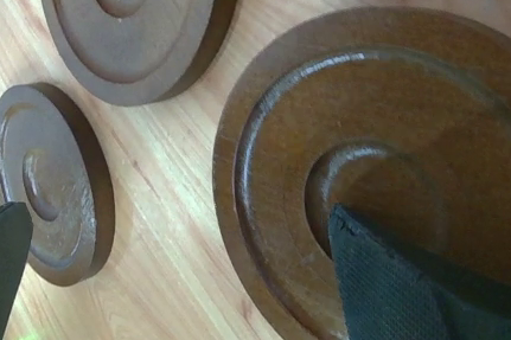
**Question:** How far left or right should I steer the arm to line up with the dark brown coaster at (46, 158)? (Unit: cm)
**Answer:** 7.0 to the left

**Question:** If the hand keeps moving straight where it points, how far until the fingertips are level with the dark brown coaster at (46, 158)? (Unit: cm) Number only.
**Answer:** 8.1

